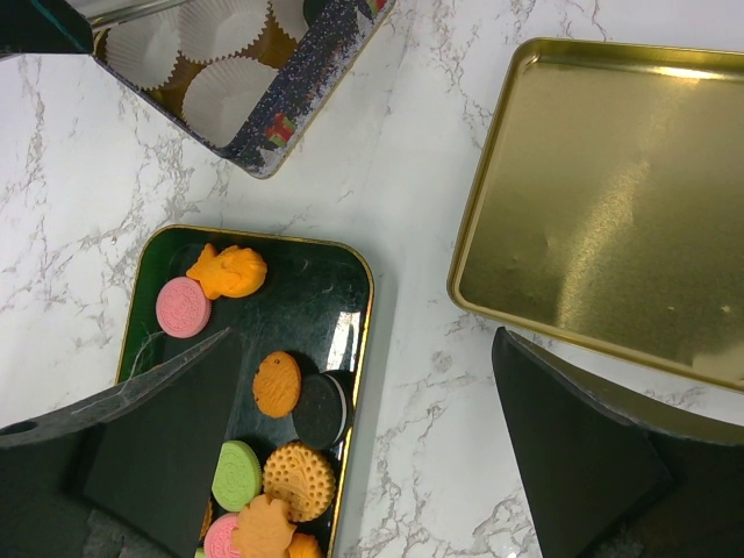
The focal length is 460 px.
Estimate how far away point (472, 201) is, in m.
0.278
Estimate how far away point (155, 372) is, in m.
0.106
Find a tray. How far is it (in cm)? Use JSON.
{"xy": [602, 229], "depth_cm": 26.0}
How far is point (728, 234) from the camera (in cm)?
24.2
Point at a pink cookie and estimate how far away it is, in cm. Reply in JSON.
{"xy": [181, 307], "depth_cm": 32.9}
